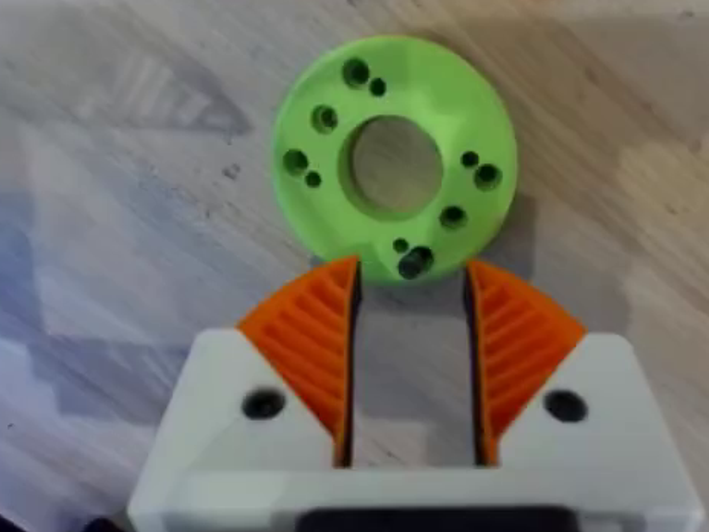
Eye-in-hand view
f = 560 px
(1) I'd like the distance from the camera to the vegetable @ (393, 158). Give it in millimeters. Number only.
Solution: 216
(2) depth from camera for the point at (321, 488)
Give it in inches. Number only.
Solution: 4.4
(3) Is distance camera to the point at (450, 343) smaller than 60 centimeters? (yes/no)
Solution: yes
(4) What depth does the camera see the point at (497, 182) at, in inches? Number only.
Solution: 7.8
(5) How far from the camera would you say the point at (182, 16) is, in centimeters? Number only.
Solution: 21.7
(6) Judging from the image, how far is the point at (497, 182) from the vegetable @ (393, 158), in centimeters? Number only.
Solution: 4.2
